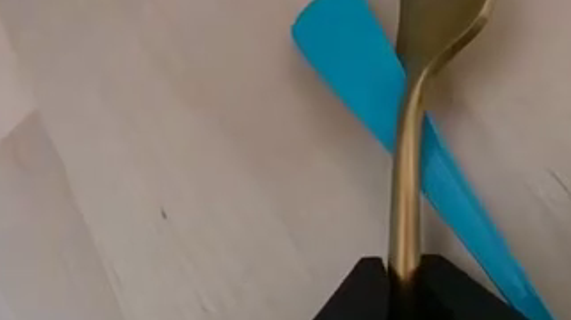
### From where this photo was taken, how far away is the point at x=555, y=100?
4.1 in.

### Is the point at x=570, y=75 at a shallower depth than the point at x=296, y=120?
Yes.

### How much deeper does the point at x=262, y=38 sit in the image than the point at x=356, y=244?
0.8 in.

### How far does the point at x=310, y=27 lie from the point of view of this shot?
4.9 in.

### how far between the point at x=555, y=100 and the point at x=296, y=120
2.1 in.

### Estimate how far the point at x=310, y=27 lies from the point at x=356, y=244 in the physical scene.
1.9 in.

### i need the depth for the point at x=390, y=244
4.2 in.

